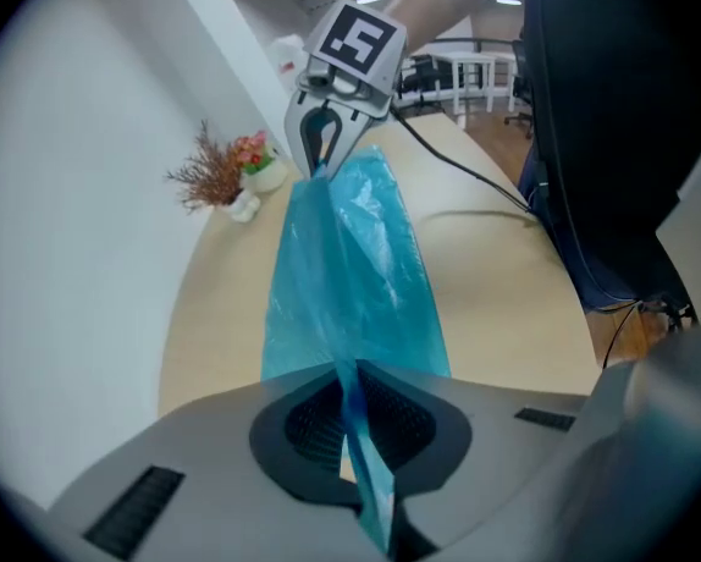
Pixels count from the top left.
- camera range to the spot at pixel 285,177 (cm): 55
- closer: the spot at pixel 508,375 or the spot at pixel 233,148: spot at pixel 508,375
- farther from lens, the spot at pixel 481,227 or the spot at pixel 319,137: spot at pixel 481,227
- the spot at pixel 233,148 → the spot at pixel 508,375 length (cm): 76
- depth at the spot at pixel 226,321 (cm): 39
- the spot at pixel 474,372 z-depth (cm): 20
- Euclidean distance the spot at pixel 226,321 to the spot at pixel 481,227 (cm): 56
